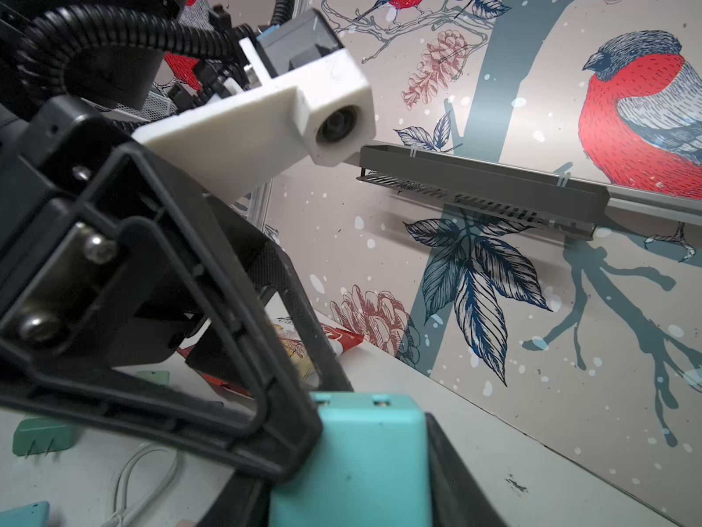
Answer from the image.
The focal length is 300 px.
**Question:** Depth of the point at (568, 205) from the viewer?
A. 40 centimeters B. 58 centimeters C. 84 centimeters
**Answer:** A.

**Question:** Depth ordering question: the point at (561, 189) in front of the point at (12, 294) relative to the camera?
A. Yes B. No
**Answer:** B.

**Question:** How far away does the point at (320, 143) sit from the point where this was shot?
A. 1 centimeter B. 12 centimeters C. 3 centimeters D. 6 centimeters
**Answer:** B.

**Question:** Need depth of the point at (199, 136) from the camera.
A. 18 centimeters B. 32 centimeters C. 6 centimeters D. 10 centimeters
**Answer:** D.

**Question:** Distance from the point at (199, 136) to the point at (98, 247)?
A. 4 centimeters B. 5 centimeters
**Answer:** B.

